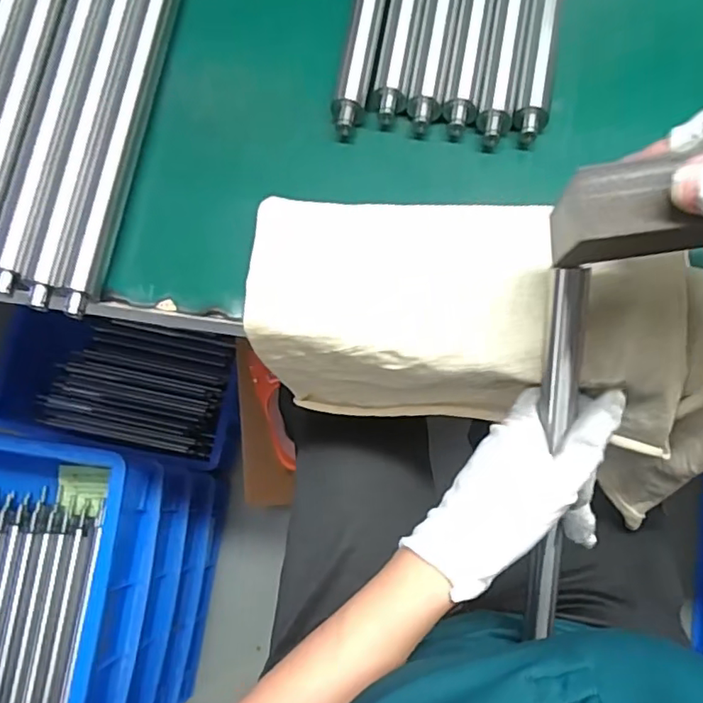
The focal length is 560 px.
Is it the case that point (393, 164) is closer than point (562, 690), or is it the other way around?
point (562, 690)

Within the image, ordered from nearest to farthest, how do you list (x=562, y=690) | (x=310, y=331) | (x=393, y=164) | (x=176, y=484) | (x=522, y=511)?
(x=562, y=690) < (x=522, y=511) < (x=310, y=331) < (x=393, y=164) < (x=176, y=484)

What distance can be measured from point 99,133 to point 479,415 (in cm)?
27.1

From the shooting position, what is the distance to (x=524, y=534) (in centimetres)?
27.3

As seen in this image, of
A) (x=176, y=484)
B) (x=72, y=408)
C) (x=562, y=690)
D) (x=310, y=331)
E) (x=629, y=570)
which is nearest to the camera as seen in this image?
(x=562, y=690)

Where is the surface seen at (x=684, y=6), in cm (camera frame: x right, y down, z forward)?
(26.5, -26.0, 49.0)

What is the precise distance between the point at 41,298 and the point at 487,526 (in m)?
0.26

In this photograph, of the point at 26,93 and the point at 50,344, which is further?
the point at 50,344

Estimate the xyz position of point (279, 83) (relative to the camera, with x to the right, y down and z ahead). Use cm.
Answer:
(-3.9, -14.7, 36.9)

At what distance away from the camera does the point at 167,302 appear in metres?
0.33

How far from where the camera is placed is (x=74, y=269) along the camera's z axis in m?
0.32

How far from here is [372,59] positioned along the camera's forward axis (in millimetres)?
353

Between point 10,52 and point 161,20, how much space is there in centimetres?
8.4

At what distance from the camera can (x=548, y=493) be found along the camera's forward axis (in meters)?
0.28

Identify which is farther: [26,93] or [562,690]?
[26,93]

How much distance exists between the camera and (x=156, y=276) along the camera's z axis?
33.3cm

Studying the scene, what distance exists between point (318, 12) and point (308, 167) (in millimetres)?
95

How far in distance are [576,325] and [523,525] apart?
0.10m

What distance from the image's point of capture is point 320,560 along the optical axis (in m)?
0.42

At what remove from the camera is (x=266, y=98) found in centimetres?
36.7

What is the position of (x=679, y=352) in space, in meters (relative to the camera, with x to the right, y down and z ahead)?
(0.171, 0.004, 0.286)

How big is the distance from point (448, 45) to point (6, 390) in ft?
3.10

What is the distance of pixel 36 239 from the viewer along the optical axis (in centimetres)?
32.5
